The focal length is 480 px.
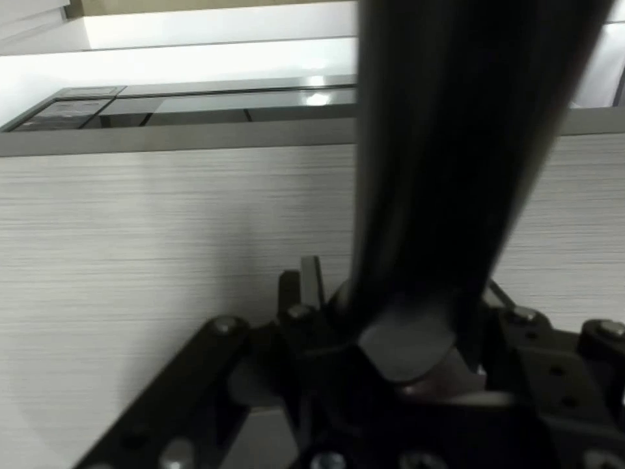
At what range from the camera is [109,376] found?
316 millimetres

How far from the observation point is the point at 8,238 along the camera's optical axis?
260mm

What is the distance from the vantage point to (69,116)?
1.666 ft

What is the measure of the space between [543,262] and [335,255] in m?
0.115

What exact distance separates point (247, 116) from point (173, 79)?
19.2 centimetres

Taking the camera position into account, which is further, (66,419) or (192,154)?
(66,419)

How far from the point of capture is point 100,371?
313 mm

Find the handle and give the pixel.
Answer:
[453,156]

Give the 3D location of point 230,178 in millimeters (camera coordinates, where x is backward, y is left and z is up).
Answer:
(-243, 42, 29)

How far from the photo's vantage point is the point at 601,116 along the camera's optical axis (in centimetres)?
24.7

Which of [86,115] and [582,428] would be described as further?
[86,115]

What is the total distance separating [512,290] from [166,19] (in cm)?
91.9

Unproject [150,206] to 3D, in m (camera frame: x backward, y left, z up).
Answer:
(-0.251, 0.086, 0.015)

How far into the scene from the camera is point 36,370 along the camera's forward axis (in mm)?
314

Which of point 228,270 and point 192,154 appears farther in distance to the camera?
point 228,270

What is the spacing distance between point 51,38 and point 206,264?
2.606 ft

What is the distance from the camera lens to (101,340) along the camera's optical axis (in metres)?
0.299

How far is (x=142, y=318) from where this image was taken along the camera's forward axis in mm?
290
